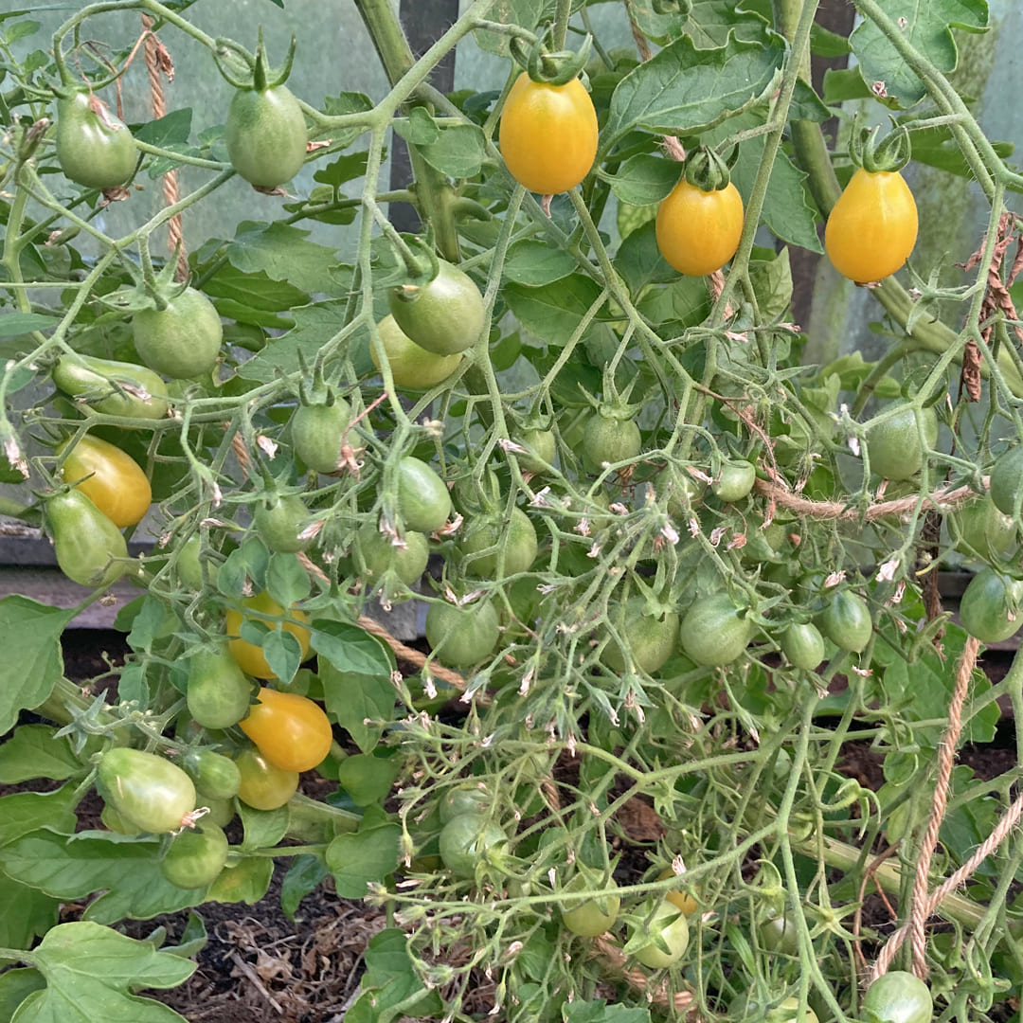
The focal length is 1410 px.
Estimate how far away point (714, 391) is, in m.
0.523
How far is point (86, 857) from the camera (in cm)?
54.4
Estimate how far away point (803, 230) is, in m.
0.528
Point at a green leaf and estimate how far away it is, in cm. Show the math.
Position in the image: (690, 88)
Endpoints: (609, 115), (782, 58)
Apparent size = sqrt((782 - 609)^2 + (115 - 58)^2) = 182 px
Physical size: about 6.2 cm
Depth = focal length * physical size / apparent size = 1410 * 6.2 / 182 = 48.0 cm
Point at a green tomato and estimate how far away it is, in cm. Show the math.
Position in the image: (112, 386)
Endpoints: (53, 368), (169, 404)
Apparent size = sqrt((169 - 53)^2 + (404 - 368)^2) = 121 px
Physical size: about 4.1 cm
Depth = focal length * physical size / apparent size = 1410 * 4.1 / 121 = 47.8 cm
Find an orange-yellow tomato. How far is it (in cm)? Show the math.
Position in the image: (548, 134)
Endpoints: (544, 81), (552, 194)
Apparent size = sqrt((552 - 544)^2 + (194 - 81)^2) = 113 px
Physical size: about 3.5 cm
Depth = focal length * physical size / apparent size = 1410 * 3.5 / 113 = 43.7 cm
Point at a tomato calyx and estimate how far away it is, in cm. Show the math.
Position in the image: (550, 61)
Endpoints: (511, 55), (585, 63)
Apparent size = sqrt((585 - 511)^2 + (63 - 55)^2) = 74 px
Physical size: about 2.3 cm
Depth = focal length * physical size / apparent size = 1410 * 2.3 / 74 = 43.8 cm
